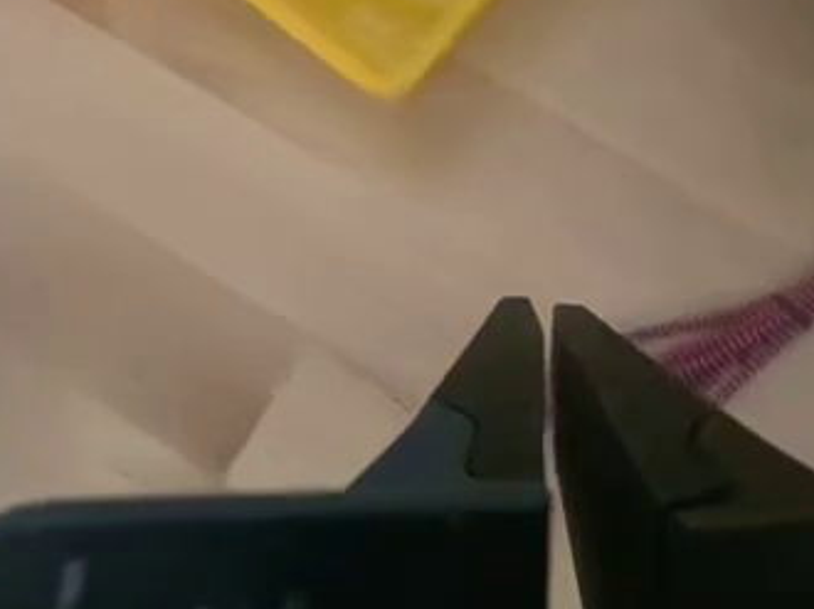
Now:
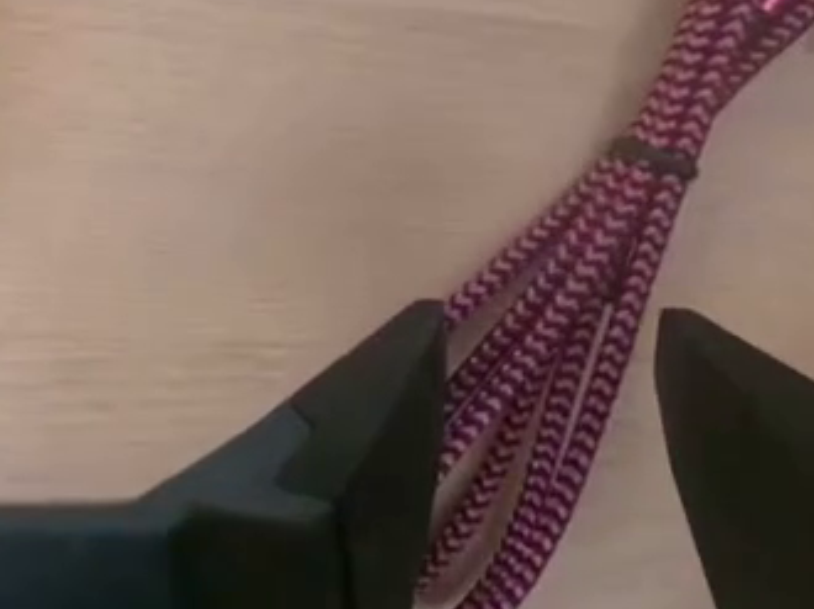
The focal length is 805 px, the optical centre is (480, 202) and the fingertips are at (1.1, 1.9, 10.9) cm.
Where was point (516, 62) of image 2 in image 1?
[743, 246]
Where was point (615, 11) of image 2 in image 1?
[800, 247]
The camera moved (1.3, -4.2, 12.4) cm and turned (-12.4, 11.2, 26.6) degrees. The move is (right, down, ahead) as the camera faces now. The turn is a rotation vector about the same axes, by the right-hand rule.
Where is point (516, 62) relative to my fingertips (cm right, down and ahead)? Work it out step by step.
In image 1: (743, 246)
Lens distortion: small
Without the rotation = (743, 246) rotated by (12.4, -11.2, -26.6) degrees = (539, -8)
Shift in y = -8 - 62 = -70 px
Pixels from centre = -8 - 202 = -210 px
Depth = (focal length * move down - pixels from centre * move ahead) / shift = (805 * (-4.2) - (-210) * 12.4) / (-70) = (-3381 - (-2604)) / (-70) = -777 / (-70) = 11.1 cm
Right of the camera = (x - centre x) * depth / focal length = (516 - 480) * 11.1 / 805 = 0.5 cm
Down from the camera = (y - centre y) * depth / focal length = (62 - 202) * 11.1 / 805 = -1.9 cm
From the fingertips = (right, down, depth) - fingertips = (0.5, -1.9, 11.1) - (1.1, 1.9, 10.9) = (-0.6, -3.8, 0.2) cm
If I closed now, would that point be between the fingertips? no
